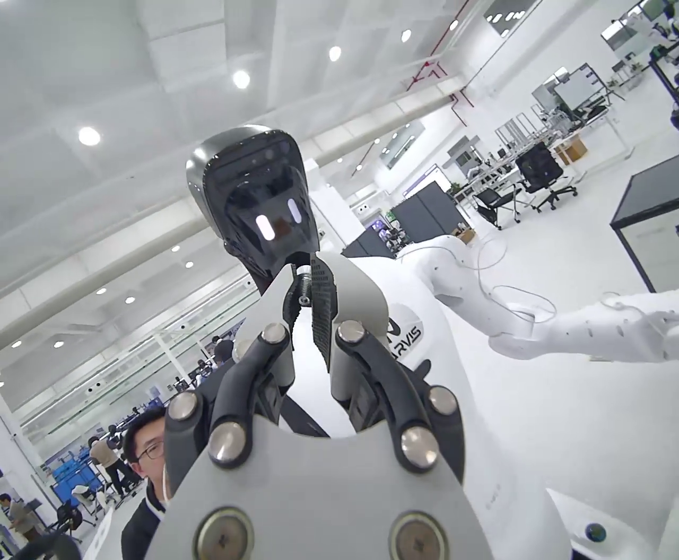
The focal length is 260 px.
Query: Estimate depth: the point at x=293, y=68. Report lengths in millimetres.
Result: Roughly 3455 mm.
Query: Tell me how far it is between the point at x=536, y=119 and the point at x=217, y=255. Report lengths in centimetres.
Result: approx 675.6 cm
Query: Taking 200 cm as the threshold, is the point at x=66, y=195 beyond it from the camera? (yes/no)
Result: yes
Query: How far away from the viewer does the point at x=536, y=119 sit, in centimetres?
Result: 403.9 cm.
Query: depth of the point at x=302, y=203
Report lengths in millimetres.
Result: The depth is 371 mm.
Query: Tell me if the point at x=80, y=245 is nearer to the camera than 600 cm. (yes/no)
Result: yes
